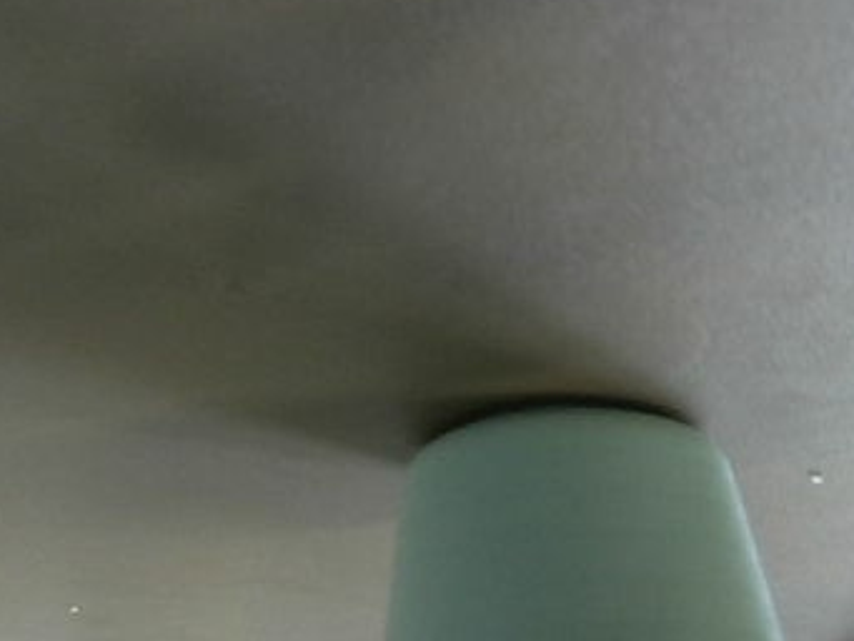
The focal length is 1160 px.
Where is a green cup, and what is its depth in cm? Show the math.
Position in the image: (572, 589)
Edges: (391, 584), (767, 584)
Apparent span = 767 - 391 = 376 px
Actual span ≈ 5.6 cm
Depth = focal length × actual span / apparent span = 1160 × 5.6 / 376 = 17.3 cm
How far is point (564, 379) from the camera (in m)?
0.180
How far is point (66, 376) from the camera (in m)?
0.177
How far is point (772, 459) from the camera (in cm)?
21.6
